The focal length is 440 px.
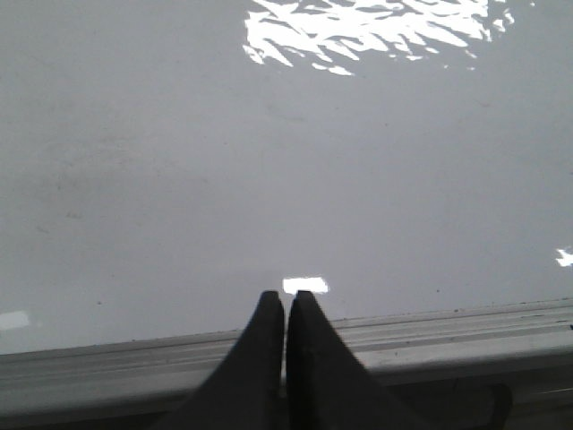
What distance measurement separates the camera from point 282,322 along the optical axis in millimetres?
95

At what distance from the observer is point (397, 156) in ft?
0.73

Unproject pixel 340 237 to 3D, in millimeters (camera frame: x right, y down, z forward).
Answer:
(25, 19, 205)

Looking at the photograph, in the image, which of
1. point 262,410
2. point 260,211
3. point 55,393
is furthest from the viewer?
point 260,211

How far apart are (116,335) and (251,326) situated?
0.357 ft

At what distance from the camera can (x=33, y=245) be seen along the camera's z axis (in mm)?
180

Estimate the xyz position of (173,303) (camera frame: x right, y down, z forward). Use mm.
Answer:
(-47, 44, 182)

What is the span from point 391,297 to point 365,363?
31mm

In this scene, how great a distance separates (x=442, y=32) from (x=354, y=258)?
0.13 meters

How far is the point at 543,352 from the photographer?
0.662 feet

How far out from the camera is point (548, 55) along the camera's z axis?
232mm

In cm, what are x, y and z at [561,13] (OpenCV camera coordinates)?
(14.5, -9.7, 23.5)

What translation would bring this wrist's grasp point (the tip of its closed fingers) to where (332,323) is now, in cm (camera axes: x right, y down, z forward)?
(2.1, 2.3, 7.9)

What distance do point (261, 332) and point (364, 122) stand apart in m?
0.15

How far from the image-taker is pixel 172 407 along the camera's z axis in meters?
0.17

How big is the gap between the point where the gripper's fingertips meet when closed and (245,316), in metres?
0.07

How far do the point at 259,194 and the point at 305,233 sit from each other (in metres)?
0.03

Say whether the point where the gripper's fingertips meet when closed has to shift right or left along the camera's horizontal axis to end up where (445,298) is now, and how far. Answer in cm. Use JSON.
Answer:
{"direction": "right", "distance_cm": 7.3}

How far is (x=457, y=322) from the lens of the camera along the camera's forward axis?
202mm

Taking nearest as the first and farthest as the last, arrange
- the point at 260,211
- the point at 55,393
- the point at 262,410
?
the point at 262,410 → the point at 55,393 → the point at 260,211

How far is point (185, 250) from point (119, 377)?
2.11 inches

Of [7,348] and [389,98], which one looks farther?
[389,98]

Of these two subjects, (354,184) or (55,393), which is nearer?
(55,393)

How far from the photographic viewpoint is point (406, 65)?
229 mm

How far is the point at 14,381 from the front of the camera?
0.16 metres

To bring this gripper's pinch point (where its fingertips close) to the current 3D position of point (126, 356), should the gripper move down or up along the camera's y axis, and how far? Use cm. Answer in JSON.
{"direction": "down", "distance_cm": 2.8}

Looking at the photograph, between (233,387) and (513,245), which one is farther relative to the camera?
(513,245)
